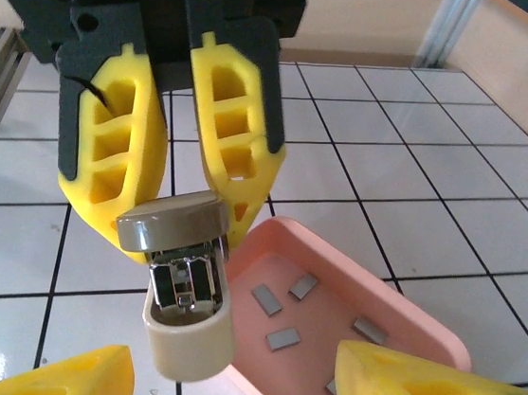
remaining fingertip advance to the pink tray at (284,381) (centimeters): 12.6
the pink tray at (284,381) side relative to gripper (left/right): right
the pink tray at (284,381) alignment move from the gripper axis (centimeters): right by 4.2 / down by 15.3
